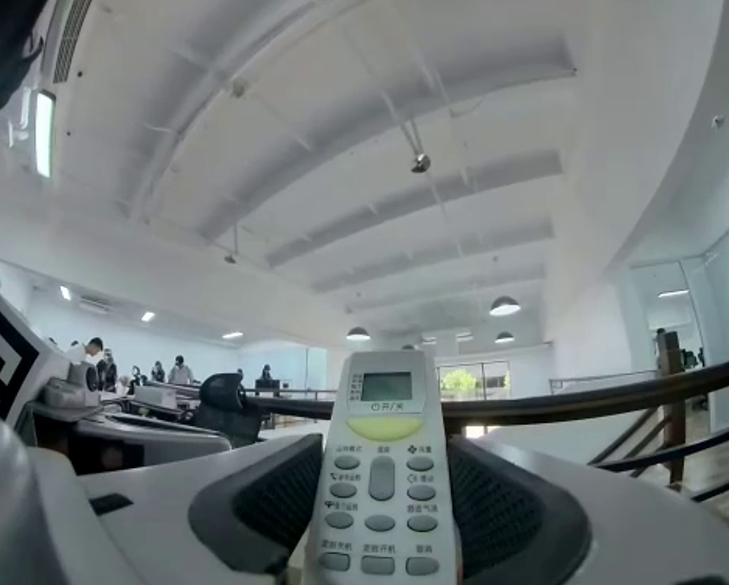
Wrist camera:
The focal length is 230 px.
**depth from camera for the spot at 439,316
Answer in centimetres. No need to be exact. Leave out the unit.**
630

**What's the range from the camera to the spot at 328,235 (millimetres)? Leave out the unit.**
4526

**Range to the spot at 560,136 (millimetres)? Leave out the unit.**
2275

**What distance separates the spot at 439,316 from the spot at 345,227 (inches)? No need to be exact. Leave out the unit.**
142

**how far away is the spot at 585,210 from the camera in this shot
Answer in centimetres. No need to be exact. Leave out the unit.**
230

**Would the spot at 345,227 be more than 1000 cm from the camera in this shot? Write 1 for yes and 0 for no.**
0

